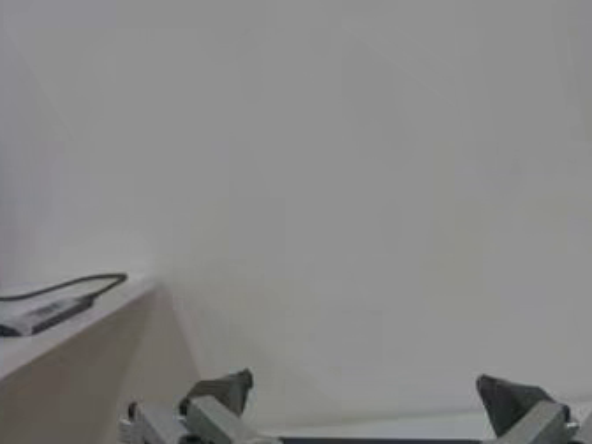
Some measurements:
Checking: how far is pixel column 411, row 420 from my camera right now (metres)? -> About 0.645 m.
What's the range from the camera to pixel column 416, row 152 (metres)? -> Roughly 0.634 m from the viewpoint.
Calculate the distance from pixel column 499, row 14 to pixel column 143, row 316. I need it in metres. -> They're about 0.531 m apart.
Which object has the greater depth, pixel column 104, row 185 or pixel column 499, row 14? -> Pixel column 104, row 185 sits farther back.
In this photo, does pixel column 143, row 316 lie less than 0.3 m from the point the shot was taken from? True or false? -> False.
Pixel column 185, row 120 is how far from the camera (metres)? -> About 0.676 m from the camera.
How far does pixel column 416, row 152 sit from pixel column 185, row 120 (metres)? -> About 0.264 m, straight-line.
